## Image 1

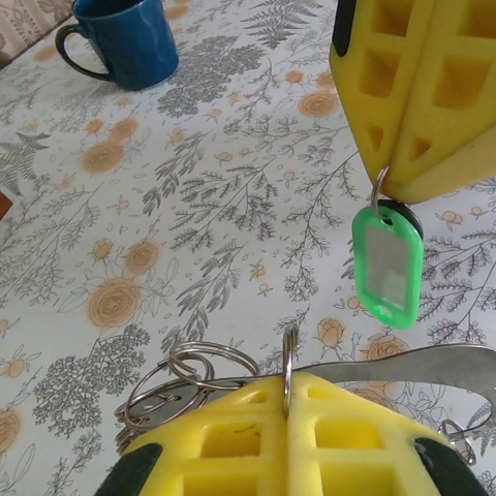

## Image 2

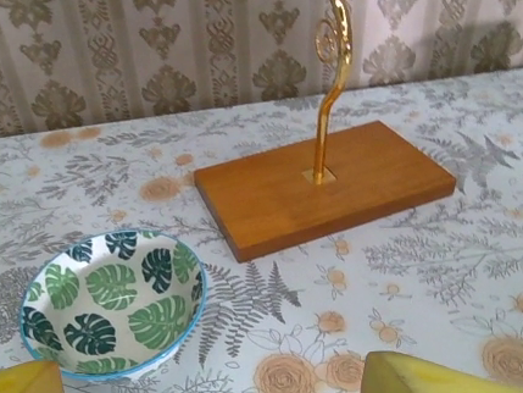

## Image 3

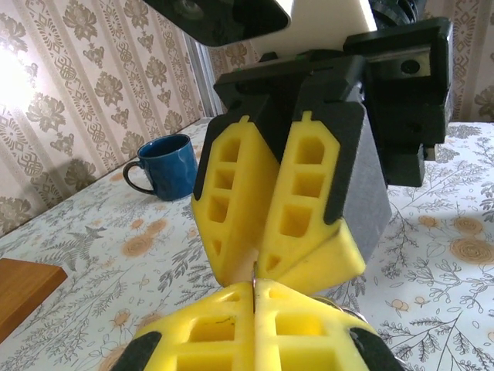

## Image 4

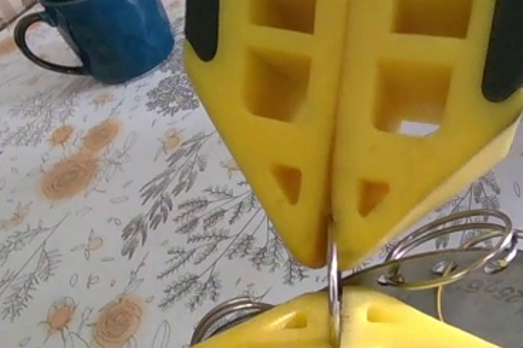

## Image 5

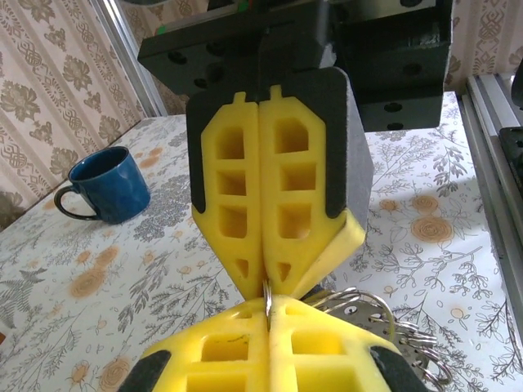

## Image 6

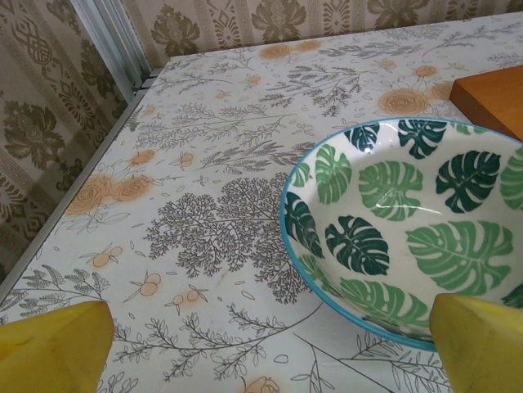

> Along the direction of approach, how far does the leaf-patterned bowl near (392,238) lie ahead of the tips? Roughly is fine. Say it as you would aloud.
Eighty millimetres.
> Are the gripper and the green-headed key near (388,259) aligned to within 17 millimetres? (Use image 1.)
No.
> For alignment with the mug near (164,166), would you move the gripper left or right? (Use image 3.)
Left.
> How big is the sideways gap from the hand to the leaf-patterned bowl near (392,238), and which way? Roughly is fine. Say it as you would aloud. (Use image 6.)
Right seventy millimetres.
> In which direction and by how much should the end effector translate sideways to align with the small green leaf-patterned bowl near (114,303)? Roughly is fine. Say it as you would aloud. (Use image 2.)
Left sixty-nine millimetres.
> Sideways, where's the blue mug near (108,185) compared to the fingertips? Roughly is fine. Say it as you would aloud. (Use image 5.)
Left two hundred fourteen millimetres.
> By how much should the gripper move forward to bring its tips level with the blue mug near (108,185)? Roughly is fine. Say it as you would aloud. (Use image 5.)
Three hundred twenty-one millimetres.
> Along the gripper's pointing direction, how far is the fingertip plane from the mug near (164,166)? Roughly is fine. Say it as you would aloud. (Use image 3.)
Three hundred fifty-nine millimetres.
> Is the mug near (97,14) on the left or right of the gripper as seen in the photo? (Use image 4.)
Left.
